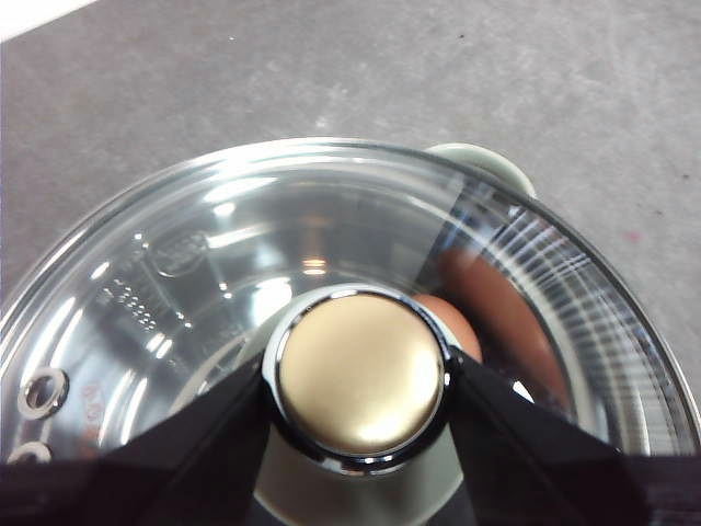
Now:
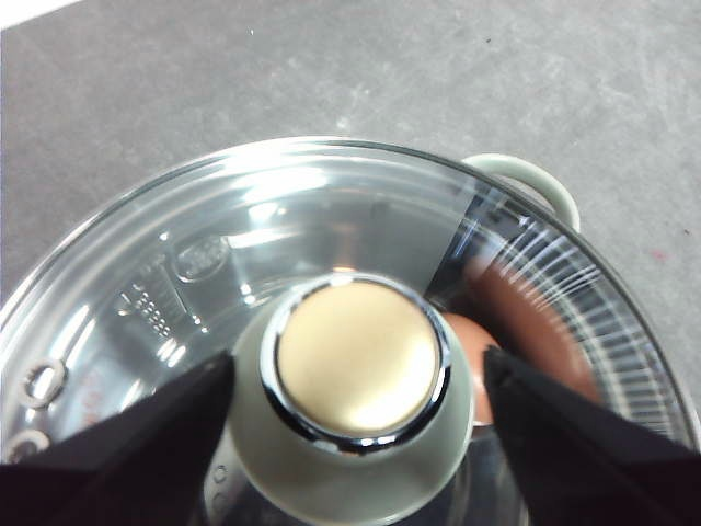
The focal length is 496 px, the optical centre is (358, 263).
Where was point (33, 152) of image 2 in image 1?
[23, 164]
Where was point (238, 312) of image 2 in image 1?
[219, 308]
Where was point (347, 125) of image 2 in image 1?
[326, 124]
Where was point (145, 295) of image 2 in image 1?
[127, 289]
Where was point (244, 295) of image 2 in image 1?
[224, 291]
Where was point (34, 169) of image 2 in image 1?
[25, 180]
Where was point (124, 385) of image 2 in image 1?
[116, 375]
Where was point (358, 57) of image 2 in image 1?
[336, 58]
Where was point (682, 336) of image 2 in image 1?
[656, 313]
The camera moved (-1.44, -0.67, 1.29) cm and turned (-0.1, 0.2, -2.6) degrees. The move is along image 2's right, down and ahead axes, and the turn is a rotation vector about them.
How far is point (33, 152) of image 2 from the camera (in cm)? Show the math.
Match in image 1: (23, 164)
Lens distortion: small
Without the rotation = (23, 164) rotated by (0.1, -0.2, 2.6) degrees = (25, 148)
Parallax in x = 25 - 33 = -8 px, too small to triangulate
Estimated depth ≈ 38.1 cm
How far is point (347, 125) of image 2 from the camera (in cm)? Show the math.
Match in image 1: (326, 124)
Lens distortion: small
Without the rotation = (326, 124) rotated by (0.1, -0.2, 2.6) degrees = (331, 122)
Parallax in x = 331 - 347 = -16 px
Pixels from centre = 331 - 358 = -27 px
Depth = (focal length × move right - pixels from centre × move ahead) / parallax = (496 × (-1.44) - (-27) × 1.29) / (-16) = (-714.24 - (-34.83)) / (-16) = -679.41 / (-16) = 42.5 cm
